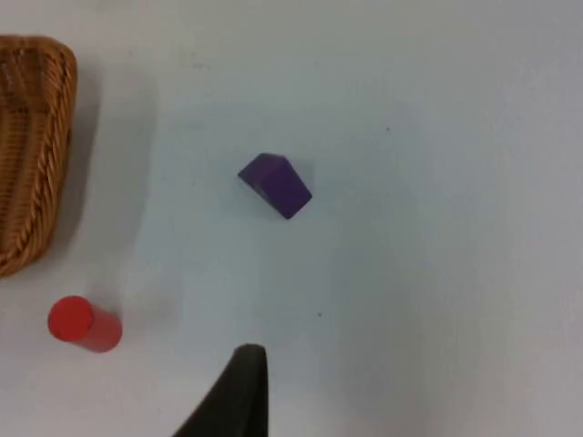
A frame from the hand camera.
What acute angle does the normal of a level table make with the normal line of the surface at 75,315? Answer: 1 deg.
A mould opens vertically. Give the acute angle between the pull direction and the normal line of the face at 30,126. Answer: 1 deg.
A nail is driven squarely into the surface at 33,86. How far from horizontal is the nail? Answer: 22 deg.
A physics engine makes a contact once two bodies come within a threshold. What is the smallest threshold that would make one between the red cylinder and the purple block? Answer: 13.5cm.
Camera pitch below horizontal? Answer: 66 deg.
